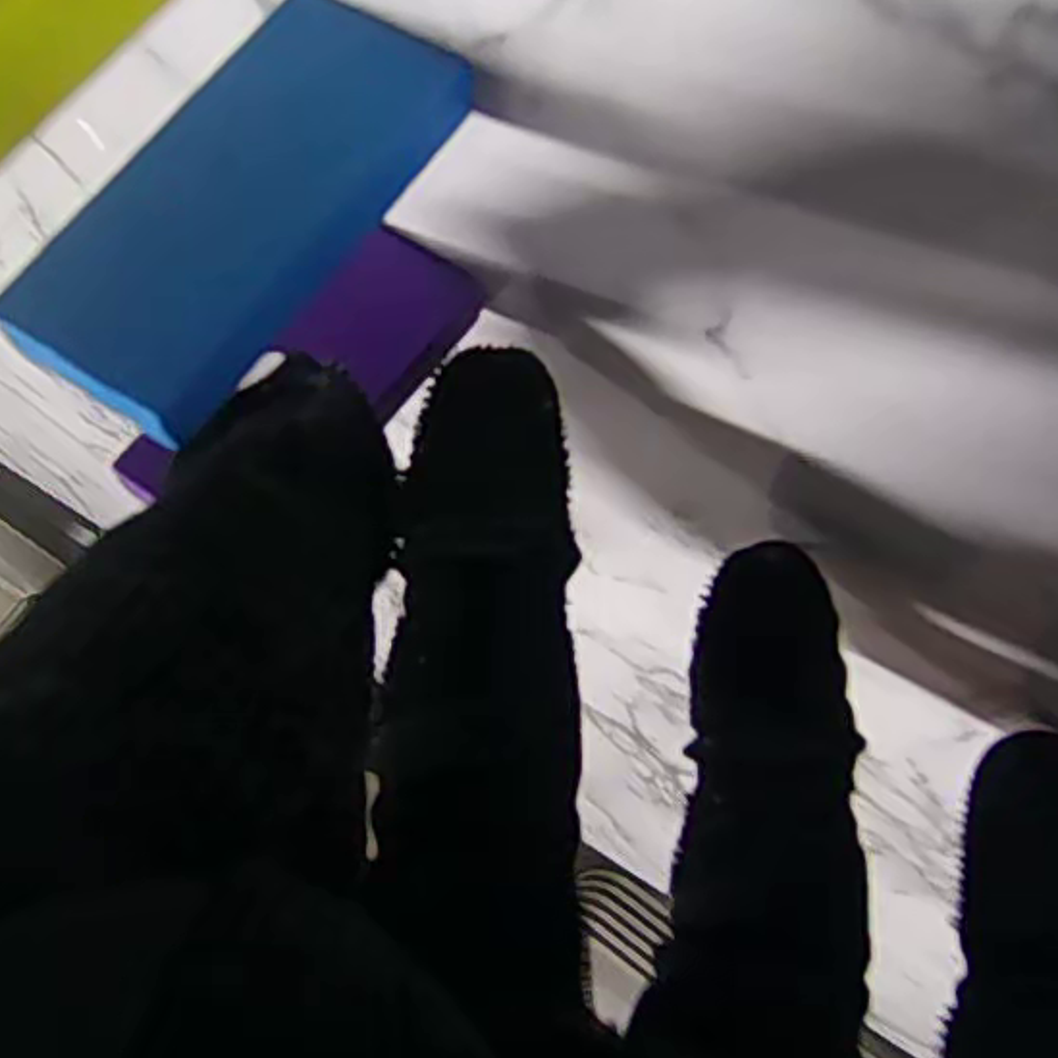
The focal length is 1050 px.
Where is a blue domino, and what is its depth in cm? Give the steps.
Position in the image: (158, 295)
Edge pixels: (79, 383), (409, 37)
Size in pixels = sqrt((409 - 79)^2 + (383 - 37)^2) = 478 px
Actual size: about 4.3 cm
Depth = focal length * actual size / size in pixels = 1050 * 4.3 / 478 = 9.4 cm
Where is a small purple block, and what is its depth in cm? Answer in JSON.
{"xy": [390, 315], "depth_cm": 12.7}
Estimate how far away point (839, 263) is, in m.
0.088
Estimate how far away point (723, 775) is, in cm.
12.7
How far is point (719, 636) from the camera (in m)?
0.128
